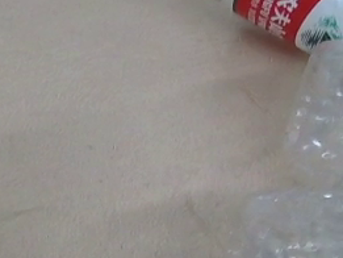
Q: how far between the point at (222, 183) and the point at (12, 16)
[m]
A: Somewhere around 0.165 m.
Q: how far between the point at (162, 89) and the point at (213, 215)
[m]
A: Somewhere around 0.079 m.
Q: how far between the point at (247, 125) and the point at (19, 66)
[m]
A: Somewhere around 0.123 m.
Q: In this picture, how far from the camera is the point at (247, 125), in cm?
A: It's roughly 25.3 cm from the lens.
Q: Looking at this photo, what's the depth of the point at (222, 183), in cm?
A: 22.6 cm, roughly.
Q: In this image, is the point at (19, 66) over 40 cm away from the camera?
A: no
